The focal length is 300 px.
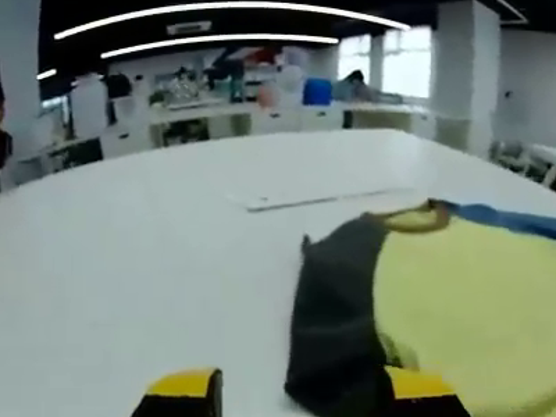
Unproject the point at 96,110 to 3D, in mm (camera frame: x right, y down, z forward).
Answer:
(-1366, -779, 1839)

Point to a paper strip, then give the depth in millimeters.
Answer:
[321, 199], 427 millimeters

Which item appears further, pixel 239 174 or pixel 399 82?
pixel 399 82

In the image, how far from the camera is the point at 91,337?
0.195 m

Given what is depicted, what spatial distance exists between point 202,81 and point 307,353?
5.876 meters

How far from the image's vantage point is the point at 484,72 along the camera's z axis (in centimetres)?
291.7

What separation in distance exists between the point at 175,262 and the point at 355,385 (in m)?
0.217

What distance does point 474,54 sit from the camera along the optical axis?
2798 millimetres

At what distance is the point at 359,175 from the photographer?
52.7 cm

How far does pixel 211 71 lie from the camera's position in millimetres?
5220

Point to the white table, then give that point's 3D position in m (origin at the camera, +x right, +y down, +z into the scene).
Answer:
(78, 281), at (-0.224, 0.072, 0.266)

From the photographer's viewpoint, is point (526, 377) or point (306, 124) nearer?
point (526, 377)

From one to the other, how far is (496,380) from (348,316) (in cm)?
12.2

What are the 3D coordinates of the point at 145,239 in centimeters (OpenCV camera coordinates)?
(-16.7, 3.5, 34.3)

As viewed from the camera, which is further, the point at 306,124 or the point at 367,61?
the point at 367,61

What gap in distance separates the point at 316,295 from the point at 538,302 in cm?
22.3

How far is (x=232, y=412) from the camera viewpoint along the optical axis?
14.4 centimetres

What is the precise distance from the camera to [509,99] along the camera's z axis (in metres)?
3.169

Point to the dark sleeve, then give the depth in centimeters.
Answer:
(334, 323), 19.3 centimeters

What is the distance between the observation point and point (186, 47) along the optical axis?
4.901 metres
